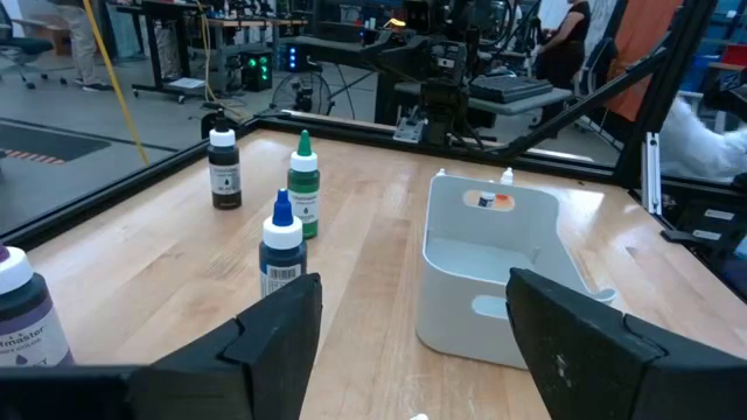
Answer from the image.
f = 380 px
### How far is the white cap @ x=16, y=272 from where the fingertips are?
~22.6 centimetres

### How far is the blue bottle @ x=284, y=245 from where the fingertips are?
~17.2 centimetres

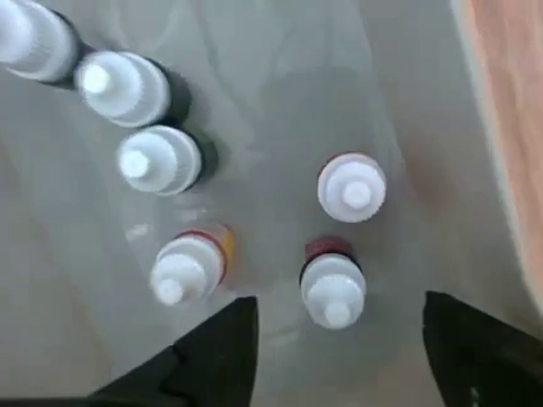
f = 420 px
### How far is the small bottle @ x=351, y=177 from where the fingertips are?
~3.3 centimetres

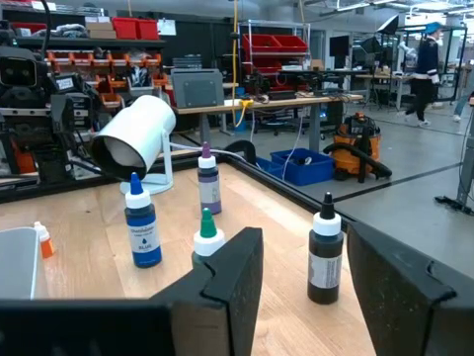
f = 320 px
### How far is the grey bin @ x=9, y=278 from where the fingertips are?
~36.8 centimetres

